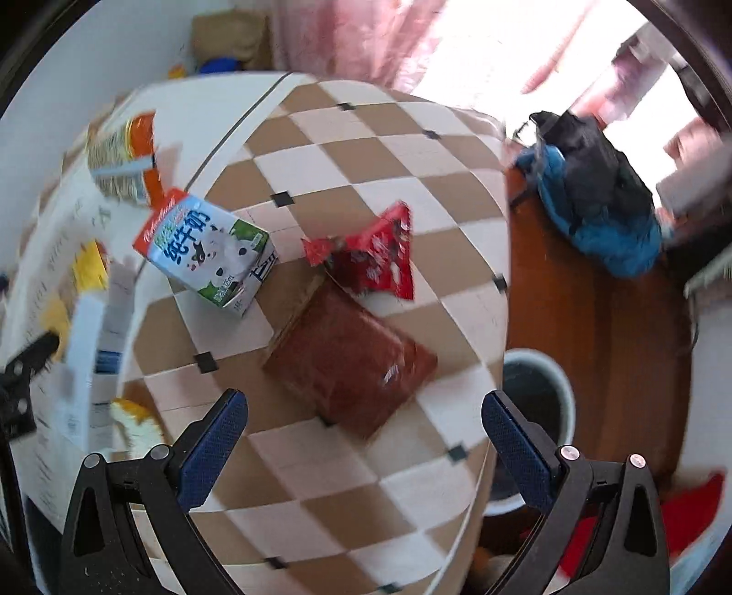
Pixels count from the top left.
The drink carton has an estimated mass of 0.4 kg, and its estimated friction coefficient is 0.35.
[request] Depth to the red wrapper at (375, 256), please. I need it in m. Tell me briefly.
[reply] Its depth is about 0.143 m.
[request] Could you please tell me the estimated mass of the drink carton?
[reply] 0.4 kg
[request] I'd like the distance from the camera to the white bin at (539, 402). I need it in m. Tell me briefly.
[reply] About 0.411 m.
[request] i need the depth for the spot at (352, 362)
I need it in m. Tell me briefly.
[reply] About 0.149 m.
[request] Where along the depth axis is the milk carton at (206, 246), counting from the camera, in m? Tell me briefly.
[reply] Its depth is about 0.137 m.
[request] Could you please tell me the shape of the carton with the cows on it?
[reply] A rectangular box
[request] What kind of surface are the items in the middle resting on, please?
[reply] A tabletop with a checkered pattern
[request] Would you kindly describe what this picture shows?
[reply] A gripper's two dark fingers reach over a patterned table holding a drink carton, a crumpled red wrapper, a flat reddish-brown item and other packaging, with a bin and a bag on the floor beside it.
